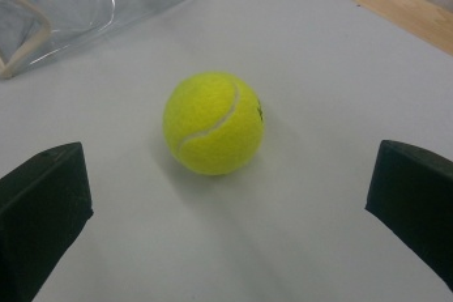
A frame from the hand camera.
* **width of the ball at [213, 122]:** 6.3 centimetres
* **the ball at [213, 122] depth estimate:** 15.9 centimetres
